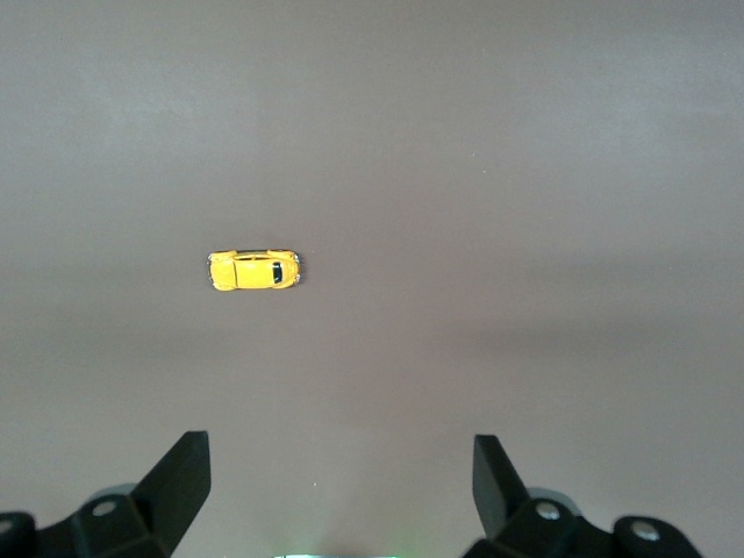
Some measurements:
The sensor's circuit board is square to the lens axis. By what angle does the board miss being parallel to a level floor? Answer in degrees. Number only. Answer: 14
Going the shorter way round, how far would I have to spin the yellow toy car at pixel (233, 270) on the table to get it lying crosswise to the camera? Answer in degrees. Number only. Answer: 2
